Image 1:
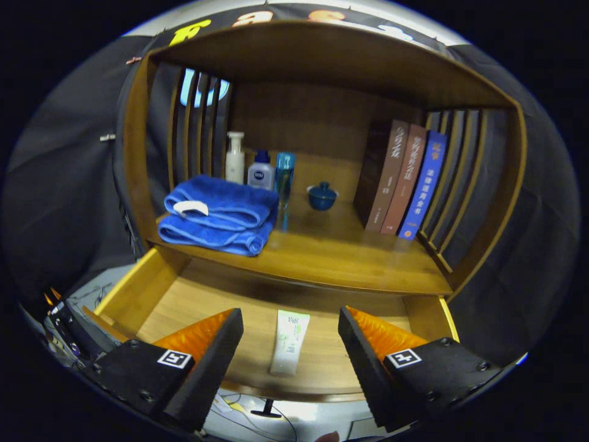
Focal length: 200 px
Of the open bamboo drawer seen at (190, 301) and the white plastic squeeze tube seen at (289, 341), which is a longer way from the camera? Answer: The open bamboo drawer.
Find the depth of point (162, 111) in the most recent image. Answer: 0.702 m.
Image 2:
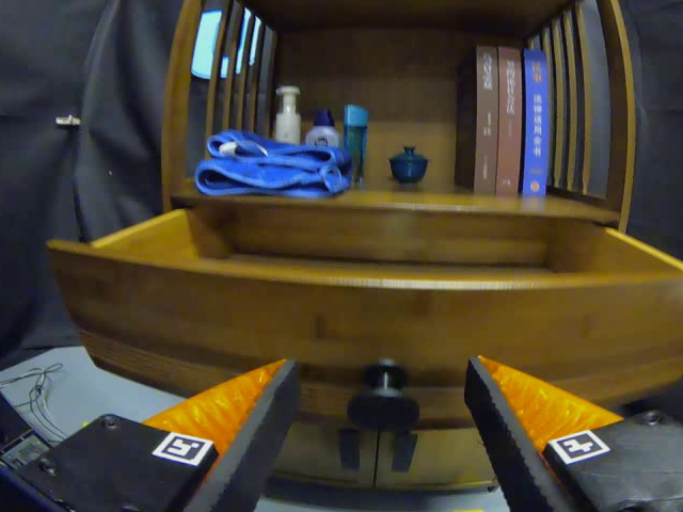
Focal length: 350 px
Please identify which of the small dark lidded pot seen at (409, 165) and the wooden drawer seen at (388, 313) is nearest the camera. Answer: The wooden drawer.
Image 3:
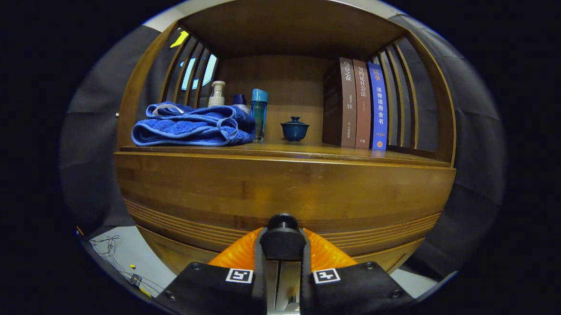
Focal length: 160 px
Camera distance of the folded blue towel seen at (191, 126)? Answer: 0.166 m.
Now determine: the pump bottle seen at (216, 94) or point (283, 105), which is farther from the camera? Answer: Point (283, 105).
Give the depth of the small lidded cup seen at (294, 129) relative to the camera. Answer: 0.370 m.
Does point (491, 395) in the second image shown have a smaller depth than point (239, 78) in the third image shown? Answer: Yes.
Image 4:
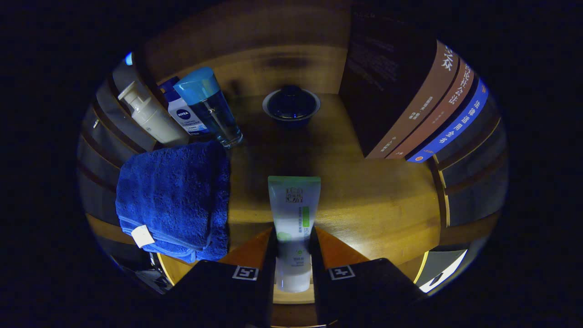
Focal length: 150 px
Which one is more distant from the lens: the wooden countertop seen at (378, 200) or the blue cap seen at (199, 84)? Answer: The wooden countertop.
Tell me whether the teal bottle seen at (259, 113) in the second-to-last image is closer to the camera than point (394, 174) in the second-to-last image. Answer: No.
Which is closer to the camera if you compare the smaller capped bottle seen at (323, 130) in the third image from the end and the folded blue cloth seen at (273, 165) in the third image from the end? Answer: The folded blue cloth.
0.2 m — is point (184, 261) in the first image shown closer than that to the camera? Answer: No.
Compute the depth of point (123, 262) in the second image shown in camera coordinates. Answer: 0.189 m.
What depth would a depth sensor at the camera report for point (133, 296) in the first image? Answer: 0.221 m.
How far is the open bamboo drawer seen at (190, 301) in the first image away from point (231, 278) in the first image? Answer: 0.105 m.
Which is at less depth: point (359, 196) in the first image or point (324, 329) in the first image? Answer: Point (324, 329) in the first image.
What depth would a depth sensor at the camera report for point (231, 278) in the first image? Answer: 0.387 m.
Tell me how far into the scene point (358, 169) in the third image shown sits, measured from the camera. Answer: 0.128 m.
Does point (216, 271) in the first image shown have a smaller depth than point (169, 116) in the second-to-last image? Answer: No.
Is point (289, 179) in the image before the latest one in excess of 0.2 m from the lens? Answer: No.
